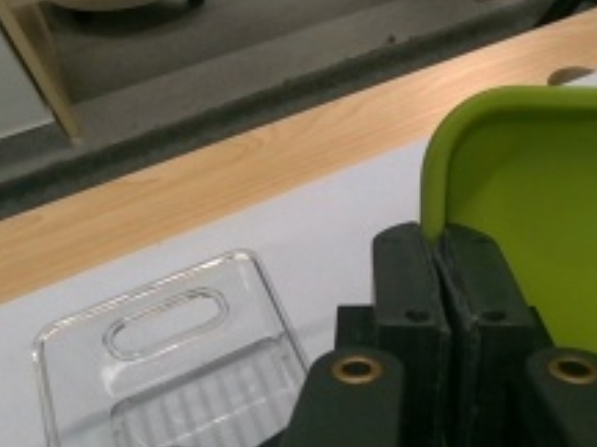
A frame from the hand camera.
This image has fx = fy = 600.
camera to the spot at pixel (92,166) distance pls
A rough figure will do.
56 in
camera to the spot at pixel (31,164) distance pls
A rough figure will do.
57 in
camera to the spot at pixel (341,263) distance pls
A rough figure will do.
14 in
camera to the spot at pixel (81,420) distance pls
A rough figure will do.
12 in
